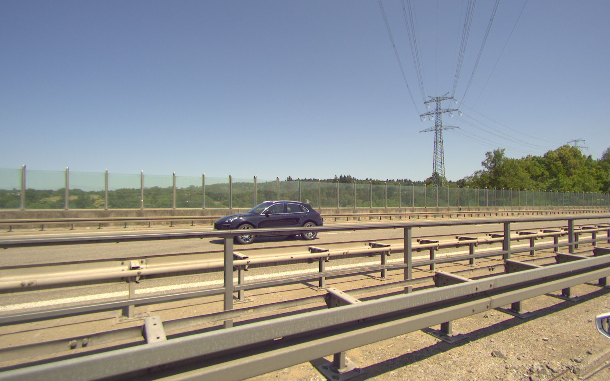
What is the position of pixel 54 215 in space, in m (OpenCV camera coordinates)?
(-14.87, 1.28, 18.41)

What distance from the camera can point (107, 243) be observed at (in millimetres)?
11462

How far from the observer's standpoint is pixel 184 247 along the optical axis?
34.8ft

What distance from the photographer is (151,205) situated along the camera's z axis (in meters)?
21.1

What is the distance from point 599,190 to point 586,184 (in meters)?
8.17

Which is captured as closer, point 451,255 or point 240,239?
point 451,255

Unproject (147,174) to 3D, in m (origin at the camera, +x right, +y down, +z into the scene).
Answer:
(-10.78, -1.20, 21.08)

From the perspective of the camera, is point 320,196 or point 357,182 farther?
point 357,182

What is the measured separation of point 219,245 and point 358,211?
1943 centimetres

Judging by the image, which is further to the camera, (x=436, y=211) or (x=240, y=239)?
(x=436, y=211)

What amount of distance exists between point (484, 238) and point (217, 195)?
19.5 metres

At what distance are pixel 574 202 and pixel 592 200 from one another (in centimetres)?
799

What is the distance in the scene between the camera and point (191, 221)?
22.3 meters

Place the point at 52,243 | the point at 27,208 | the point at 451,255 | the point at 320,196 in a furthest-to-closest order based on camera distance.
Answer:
the point at 320,196 > the point at 27,208 > the point at 52,243 > the point at 451,255

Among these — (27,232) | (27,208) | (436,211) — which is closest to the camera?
(27,232)

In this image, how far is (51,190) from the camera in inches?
727

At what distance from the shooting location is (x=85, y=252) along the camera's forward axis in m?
9.46

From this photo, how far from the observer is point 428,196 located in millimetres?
35335

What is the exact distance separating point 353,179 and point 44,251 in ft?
79.5

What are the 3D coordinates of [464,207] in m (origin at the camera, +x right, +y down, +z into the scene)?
(19.39, 1.79, 38.64)

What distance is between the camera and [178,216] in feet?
68.5

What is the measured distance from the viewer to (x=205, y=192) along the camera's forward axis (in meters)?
22.9

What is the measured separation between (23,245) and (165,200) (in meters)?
10.7
